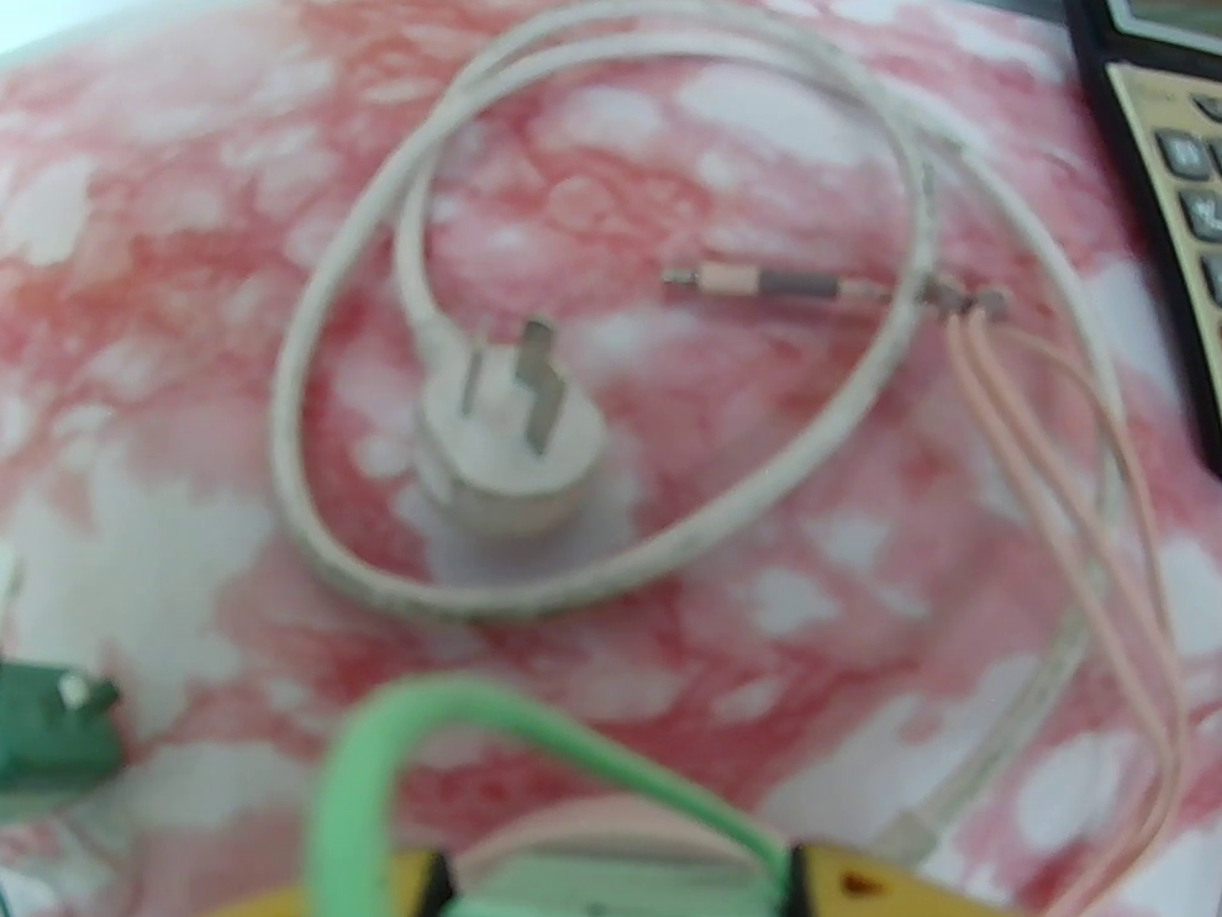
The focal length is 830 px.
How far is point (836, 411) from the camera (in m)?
0.17
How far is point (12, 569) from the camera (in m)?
0.08
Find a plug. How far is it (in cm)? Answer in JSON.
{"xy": [512, 438], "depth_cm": 15.2}
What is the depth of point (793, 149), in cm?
19.3
